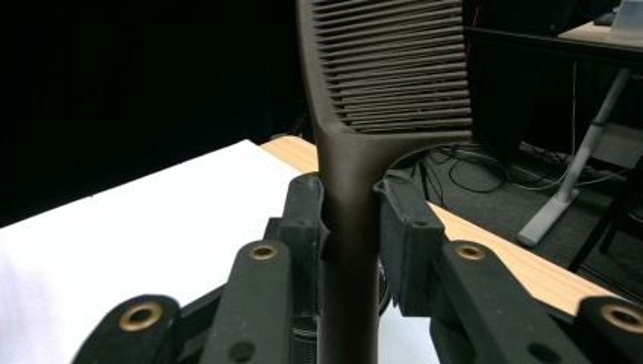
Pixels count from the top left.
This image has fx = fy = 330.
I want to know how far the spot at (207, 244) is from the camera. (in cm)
36.4 centimeters
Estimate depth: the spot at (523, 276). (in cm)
34.5 centimeters
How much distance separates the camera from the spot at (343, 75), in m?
0.102 meters
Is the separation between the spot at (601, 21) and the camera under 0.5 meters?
no
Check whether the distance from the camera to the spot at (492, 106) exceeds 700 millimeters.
yes
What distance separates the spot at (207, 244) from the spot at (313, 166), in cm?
21.4 centimeters
